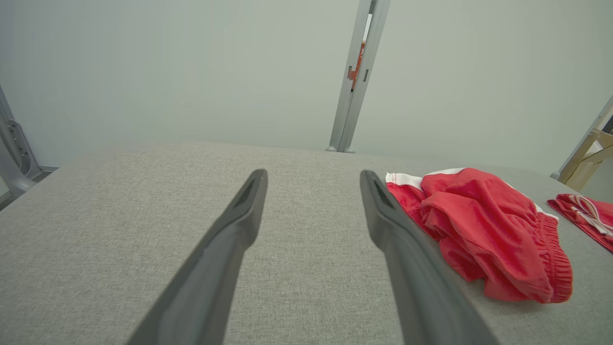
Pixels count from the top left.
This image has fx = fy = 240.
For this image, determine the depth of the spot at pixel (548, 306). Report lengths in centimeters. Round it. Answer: Depth: 24 cm.
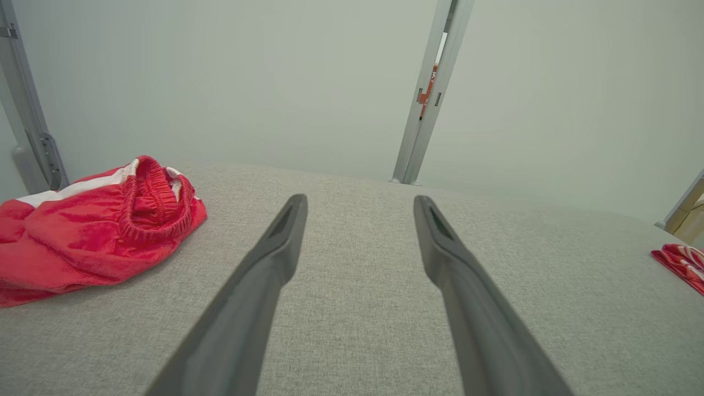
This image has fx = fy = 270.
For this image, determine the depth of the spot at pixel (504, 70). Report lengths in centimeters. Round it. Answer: Depth: 66 cm.
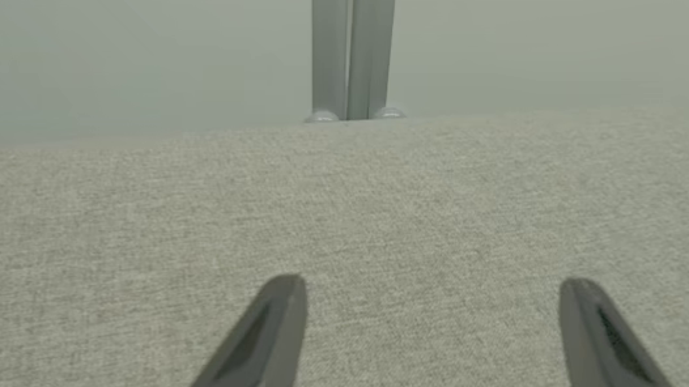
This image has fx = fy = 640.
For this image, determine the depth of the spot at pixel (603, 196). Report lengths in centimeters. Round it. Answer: Depth: 25 cm.
